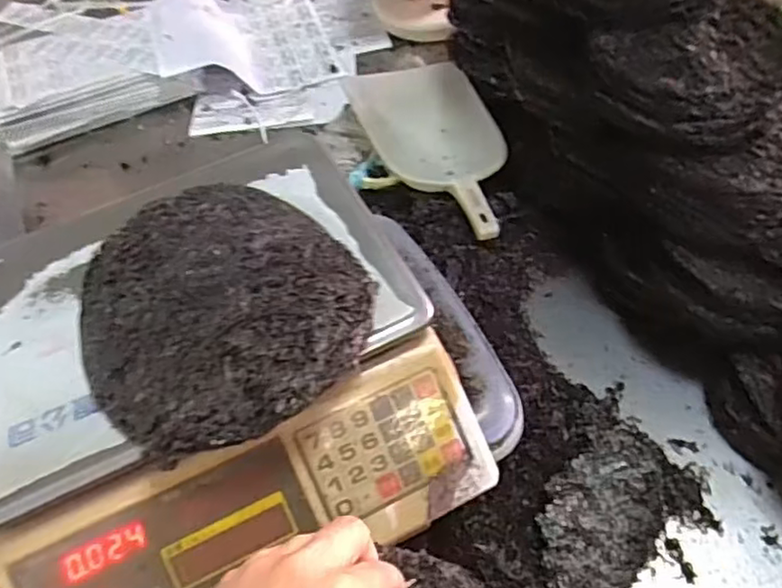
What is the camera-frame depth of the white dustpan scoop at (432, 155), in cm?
89.2
